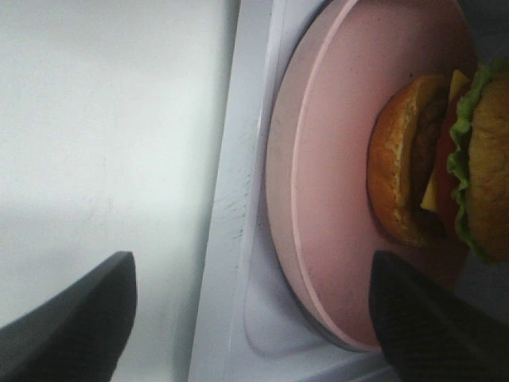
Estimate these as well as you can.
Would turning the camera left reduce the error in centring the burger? no
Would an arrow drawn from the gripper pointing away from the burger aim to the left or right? left
